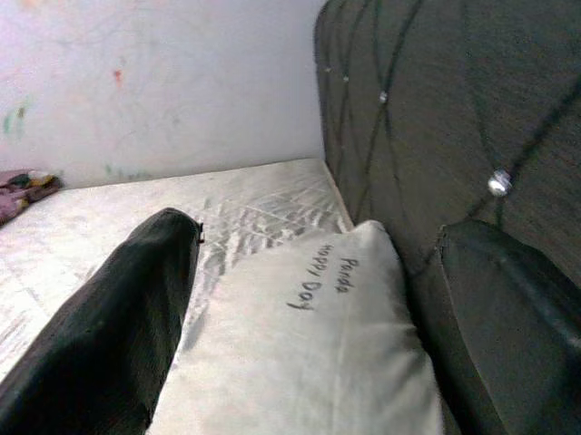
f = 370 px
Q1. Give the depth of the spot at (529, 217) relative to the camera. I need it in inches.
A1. The spot at (529, 217) sits about 9.4 in away.

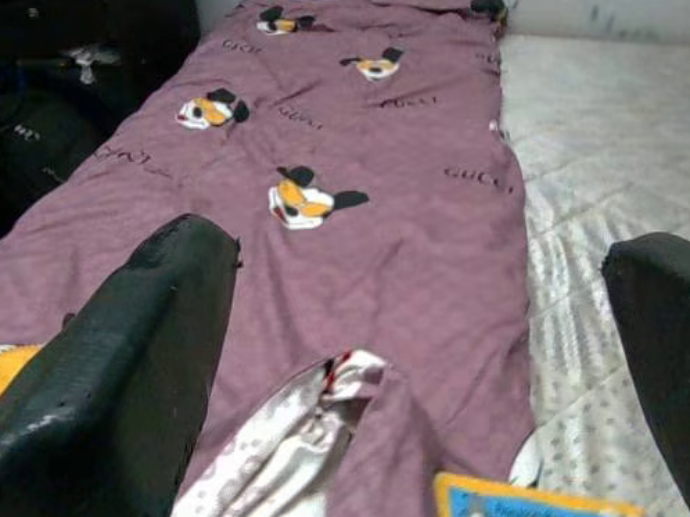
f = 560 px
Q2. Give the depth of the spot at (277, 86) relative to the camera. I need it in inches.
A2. The spot at (277, 86) sits about 37.5 in away.

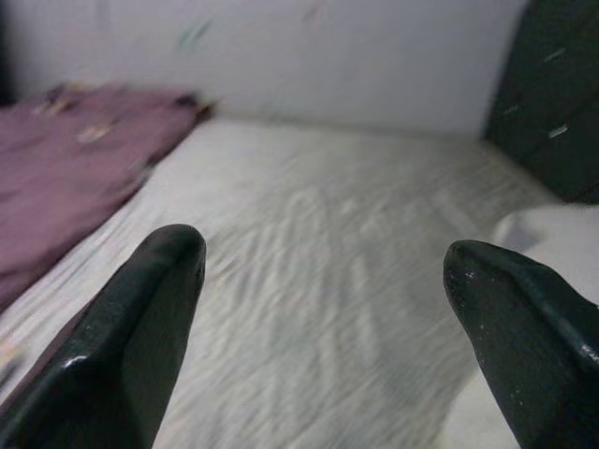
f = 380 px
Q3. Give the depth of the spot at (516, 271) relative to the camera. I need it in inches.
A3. The spot at (516, 271) sits about 2.9 in away.

